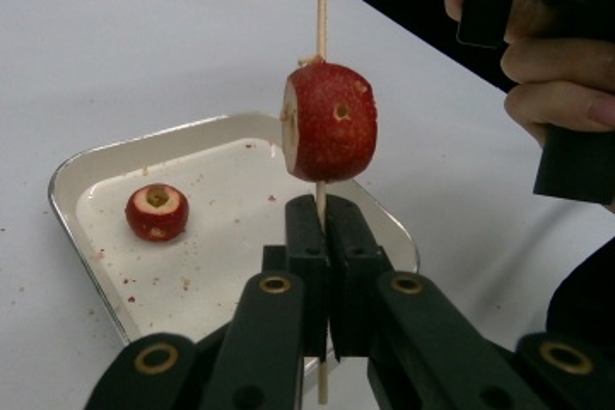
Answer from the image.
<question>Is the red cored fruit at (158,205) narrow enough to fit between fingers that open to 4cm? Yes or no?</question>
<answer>yes</answer>
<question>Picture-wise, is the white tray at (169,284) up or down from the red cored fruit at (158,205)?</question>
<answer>down</answer>
